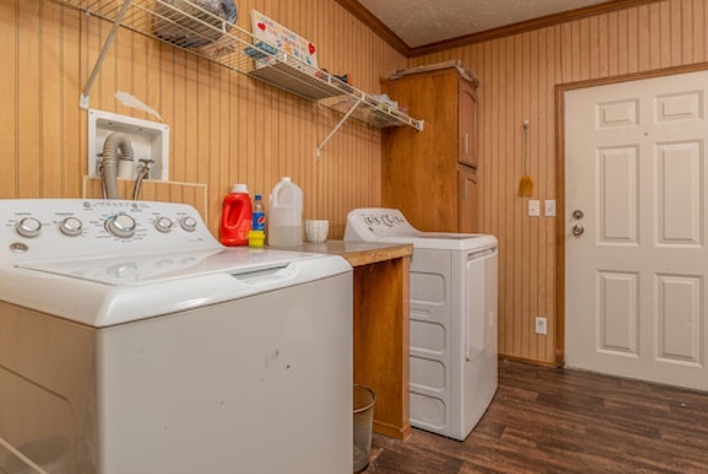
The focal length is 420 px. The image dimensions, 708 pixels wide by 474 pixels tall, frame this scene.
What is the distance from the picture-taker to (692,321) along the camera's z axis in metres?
2.47

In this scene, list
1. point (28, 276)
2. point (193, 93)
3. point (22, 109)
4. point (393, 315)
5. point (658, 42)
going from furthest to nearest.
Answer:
point (658, 42), point (393, 315), point (193, 93), point (22, 109), point (28, 276)

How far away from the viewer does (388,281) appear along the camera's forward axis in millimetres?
1868

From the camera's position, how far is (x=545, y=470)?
66.7 inches

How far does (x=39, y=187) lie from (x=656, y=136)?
3080 millimetres

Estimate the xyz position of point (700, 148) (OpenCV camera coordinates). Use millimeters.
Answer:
(2019, -521, 2401)

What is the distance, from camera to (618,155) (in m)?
2.61

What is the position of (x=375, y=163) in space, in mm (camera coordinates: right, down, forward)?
(149, -515, 2836)

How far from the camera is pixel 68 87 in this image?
1.22 meters

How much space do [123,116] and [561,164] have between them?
2.57m

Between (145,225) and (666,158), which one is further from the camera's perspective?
(666,158)

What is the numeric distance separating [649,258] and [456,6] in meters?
1.97

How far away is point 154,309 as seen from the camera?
2.15 ft

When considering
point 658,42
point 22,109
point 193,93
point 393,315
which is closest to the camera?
point 22,109

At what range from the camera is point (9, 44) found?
110 centimetres

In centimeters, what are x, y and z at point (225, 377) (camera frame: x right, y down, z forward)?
(-24, 25, 78)

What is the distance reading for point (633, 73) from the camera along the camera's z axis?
2.52 meters

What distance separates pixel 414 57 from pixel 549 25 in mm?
983

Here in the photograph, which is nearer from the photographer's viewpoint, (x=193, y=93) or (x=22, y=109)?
(x=22, y=109)

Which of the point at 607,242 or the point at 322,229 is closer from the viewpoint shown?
the point at 322,229

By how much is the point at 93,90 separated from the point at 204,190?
19.4 inches

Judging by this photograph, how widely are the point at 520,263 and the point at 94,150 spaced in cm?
259

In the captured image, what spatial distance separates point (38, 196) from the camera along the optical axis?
1.16m
